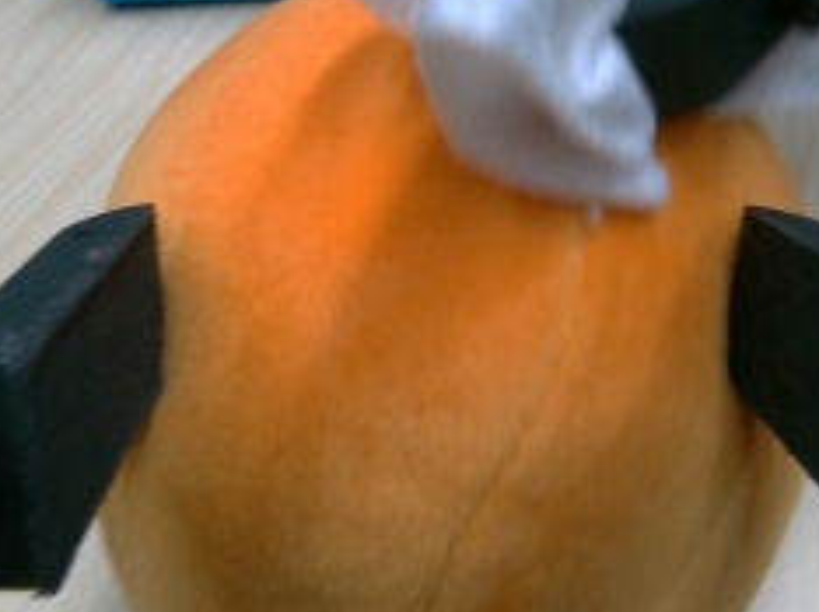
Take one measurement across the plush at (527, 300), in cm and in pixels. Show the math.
Actual size ≈ 6.5 cm
Endpoints: (166, 300), (726, 300)
Size in the image = 726 − 166 = 560 px
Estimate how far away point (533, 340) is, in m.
0.077
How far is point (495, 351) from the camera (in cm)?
7.7
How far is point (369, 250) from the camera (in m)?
0.081
